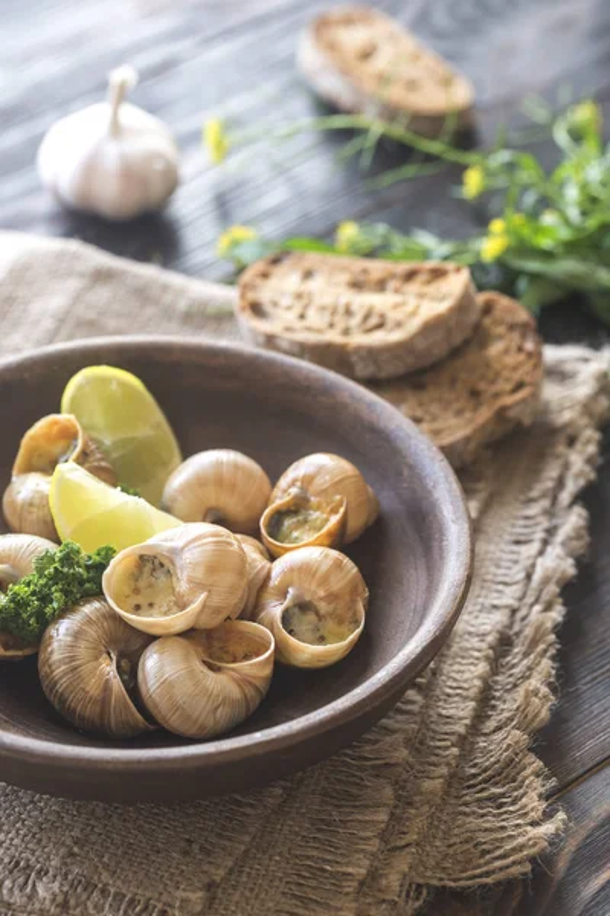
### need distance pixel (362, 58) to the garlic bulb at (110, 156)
roughly 15.8 centimeters

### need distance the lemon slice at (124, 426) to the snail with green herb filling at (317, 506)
roughly 6.6 centimeters

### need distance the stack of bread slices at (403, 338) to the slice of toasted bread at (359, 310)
roughly 2.7 centimeters

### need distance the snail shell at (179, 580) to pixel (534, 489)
roughly 17.2 centimeters

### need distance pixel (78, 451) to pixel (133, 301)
roughly 17.2 centimeters

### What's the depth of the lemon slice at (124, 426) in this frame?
It's roughly 55.0 centimeters from the lens.

